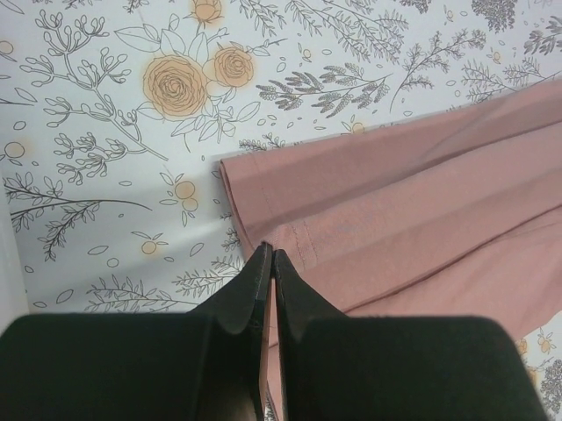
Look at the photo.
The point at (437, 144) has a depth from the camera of 291 mm.
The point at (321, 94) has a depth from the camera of 252 mm.
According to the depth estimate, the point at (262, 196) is 237 mm from the camera.
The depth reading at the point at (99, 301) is 206 mm.
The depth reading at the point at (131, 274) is 212 mm.
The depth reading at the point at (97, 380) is 30 mm.
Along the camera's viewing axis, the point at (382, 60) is 269 mm out.
